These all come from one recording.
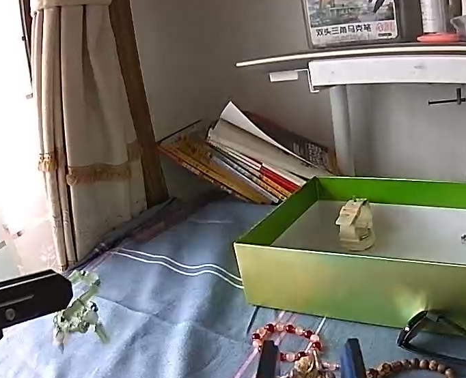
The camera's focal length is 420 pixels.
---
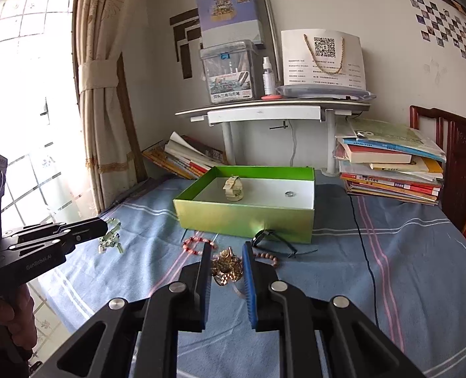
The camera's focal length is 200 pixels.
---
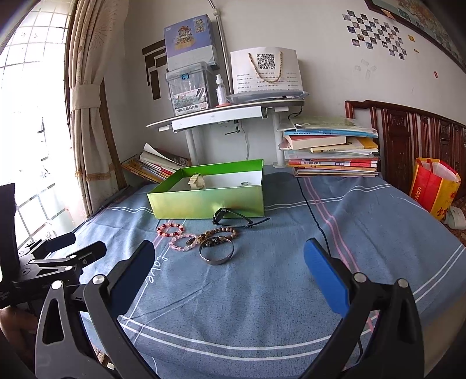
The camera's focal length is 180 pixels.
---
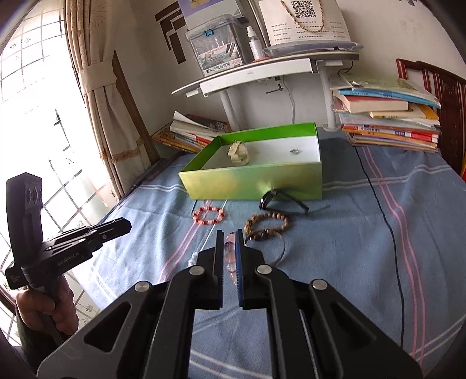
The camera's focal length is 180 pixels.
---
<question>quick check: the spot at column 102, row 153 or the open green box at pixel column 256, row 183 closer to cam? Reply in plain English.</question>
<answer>From the camera's viewpoint, the closer of the spot at column 102, row 153 and the open green box at pixel column 256, row 183 is the open green box at pixel column 256, row 183.</answer>
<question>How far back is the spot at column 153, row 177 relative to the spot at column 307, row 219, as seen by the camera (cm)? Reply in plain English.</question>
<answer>Compared with the spot at column 307, row 219, the spot at column 153, row 177 is farther from the lens by 35 centimeters.</answer>
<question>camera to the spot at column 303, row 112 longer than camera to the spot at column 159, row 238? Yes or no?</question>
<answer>Yes.</answer>
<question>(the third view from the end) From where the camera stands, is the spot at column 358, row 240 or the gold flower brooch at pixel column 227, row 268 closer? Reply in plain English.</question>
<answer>Out of the spot at column 358, row 240 and the gold flower brooch at pixel column 227, row 268, closest to the camera is the gold flower brooch at pixel column 227, row 268.</answer>
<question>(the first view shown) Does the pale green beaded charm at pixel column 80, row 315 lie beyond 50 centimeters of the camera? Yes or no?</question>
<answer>No.</answer>
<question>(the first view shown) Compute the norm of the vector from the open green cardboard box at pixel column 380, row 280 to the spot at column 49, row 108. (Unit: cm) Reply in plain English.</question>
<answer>The open green cardboard box at pixel column 380, row 280 and the spot at column 49, row 108 sit about 49 centimeters from each other.</answer>
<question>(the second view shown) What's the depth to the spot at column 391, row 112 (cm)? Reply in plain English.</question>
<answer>The spot at column 391, row 112 sits 50 centimeters from the camera.</answer>
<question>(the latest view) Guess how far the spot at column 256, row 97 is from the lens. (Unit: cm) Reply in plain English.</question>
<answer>From the lens, the spot at column 256, row 97 is about 59 centimeters away.</answer>
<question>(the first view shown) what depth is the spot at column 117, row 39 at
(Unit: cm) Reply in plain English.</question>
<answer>The camera depth at the spot at column 117, row 39 is 64 centimeters.</answer>
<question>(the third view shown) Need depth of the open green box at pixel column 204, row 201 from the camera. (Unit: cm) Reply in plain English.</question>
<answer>The open green box at pixel column 204, row 201 sits 38 centimeters from the camera.</answer>
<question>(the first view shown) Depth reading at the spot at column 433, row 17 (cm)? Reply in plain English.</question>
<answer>The spot at column 433, row 17 lies at roughly 49 centimeters from the camera.</answer>
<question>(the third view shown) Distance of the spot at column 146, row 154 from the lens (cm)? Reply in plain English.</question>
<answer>The image puts the spot at column 146, row 154 at a depth of 63 centimeters.</answer>
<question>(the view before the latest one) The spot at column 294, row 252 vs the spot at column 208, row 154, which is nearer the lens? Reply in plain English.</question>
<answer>Measured from the camera, the closer of the spot at column 294, row 252 and the spot at column 208, row 154 is the spot at column 294, row 252.</answer>
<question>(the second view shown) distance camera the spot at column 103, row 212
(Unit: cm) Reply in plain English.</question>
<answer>The camera is separated from the spot at column 103, row 212 by 55 centimeters.</answer>
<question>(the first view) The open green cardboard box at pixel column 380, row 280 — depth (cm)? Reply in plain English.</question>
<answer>The distance between the camera and the open green cardboard box at pixel column 380, row 280 comes out to 33 centimeters.</answer>
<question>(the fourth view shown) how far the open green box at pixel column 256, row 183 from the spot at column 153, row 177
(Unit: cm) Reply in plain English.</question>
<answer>Going straight from the open green box at pixel column 256, row 183 to the spot at column 153, row 177 covers 44 centimeters.</answer>
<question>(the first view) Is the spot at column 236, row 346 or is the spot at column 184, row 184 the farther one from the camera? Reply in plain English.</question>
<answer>Of the spot at column 236, row 346 and the spot at column 184, row 184, the one with the larger depth is the spot at column 184, row 184.</answer>
